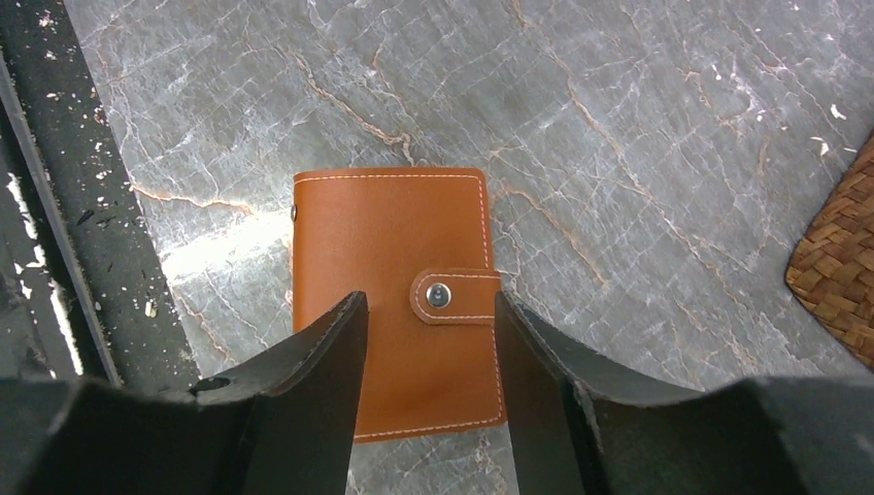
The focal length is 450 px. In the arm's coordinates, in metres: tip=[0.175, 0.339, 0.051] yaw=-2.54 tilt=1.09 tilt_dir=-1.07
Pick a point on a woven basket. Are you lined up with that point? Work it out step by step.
Woven basket: pixel (830, 273)
Going straight down, the gripper lands at: (421, 304)
Error right in the picture ≈ 0.192 m
Error up in the picture ≈ 0.016 m
Picture right, in the arm's axes = (cos(yaw), sin(yaw)) = (cos(-2.54), sin(-2.54)) = (-0.824, -0.566)
Picture up, in the arm's axes = (-sin(yaw), cos(yaw)) = (0.566, -0.824)
Move = error right × picture right + error up × picture up = 0.192 × (-0.824, -0.566) + 0.016 × (0.566, -0.824) = (-0.149, -0.122) m
Target = tip + move = (0.175, 0.339) + (-0.149, -0.122) = (0.026, 0.217) m
Length of the move = √((-0.149)² + (-0.122)²) = 0.193 m
Lined up (within 0.02 m)? 0.193 ≥ 0.02, so no
